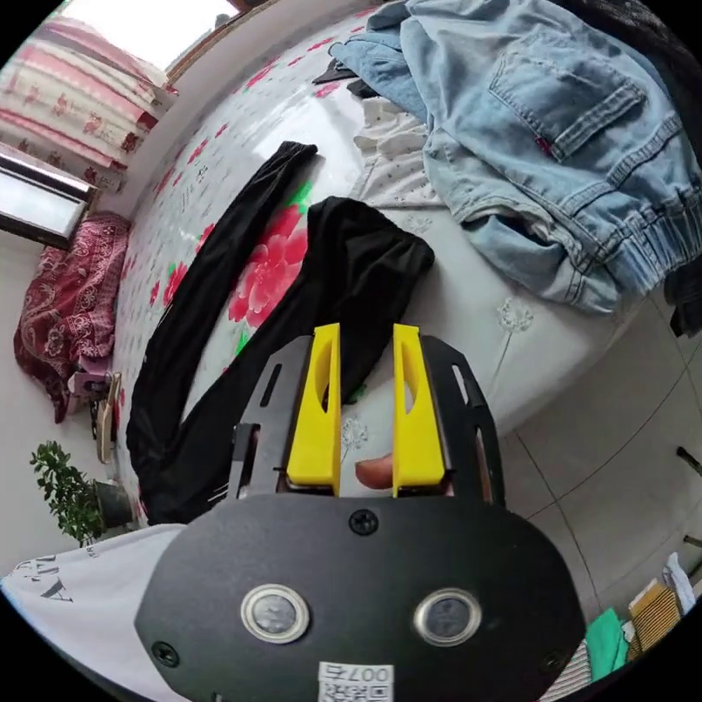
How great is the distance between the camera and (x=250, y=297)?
1.151 feet

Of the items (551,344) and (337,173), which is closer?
(551,344)

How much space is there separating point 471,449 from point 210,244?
0.541 metres

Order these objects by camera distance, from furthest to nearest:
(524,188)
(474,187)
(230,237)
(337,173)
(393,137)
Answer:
1. (230,237)
2. (337,173)
3. (393,137)
4. (474,187)
5. (524,188)

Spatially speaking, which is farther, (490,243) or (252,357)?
(252,357)

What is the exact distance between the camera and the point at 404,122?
0.254 metres

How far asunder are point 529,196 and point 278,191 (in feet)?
1.166

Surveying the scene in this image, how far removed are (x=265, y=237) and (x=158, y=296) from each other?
49.0 cm

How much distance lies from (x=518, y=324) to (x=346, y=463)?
0.215 metres

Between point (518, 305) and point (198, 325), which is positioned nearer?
point (518, 305)

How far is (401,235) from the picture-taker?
228 mm

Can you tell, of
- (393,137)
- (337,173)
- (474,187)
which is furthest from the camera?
(337,173)

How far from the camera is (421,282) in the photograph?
22.9cm

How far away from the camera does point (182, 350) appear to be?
44.1 centimetres

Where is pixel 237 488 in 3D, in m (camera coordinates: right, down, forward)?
(-0.032, 0.039, 0.059)

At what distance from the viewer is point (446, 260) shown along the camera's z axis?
21.8cm

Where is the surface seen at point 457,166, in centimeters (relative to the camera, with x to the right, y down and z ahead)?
(10.9, -18.6, 19.2)

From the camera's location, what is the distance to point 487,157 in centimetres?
16.4

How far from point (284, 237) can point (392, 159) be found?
0.189 m

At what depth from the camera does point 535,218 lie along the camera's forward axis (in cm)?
14.6

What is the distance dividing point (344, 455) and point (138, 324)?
34.28 inches

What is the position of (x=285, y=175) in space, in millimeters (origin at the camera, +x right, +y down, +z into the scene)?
(-109, -285, 331)

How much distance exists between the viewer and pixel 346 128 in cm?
31.3
